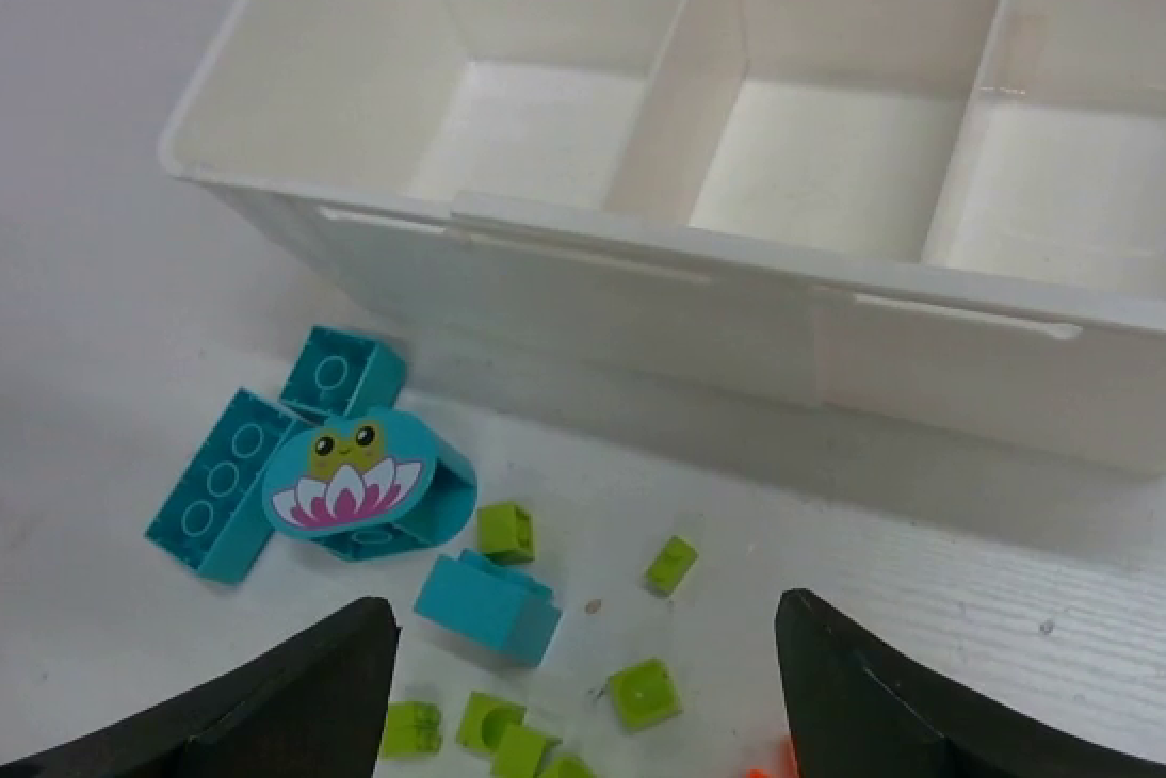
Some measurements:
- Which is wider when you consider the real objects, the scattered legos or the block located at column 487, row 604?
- the block
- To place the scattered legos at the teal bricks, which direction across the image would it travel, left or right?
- left
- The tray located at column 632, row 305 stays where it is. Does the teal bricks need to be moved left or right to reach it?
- right
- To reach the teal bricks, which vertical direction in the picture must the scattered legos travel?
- up
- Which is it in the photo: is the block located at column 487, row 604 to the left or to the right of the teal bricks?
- right
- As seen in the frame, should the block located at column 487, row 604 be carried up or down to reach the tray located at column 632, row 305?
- up
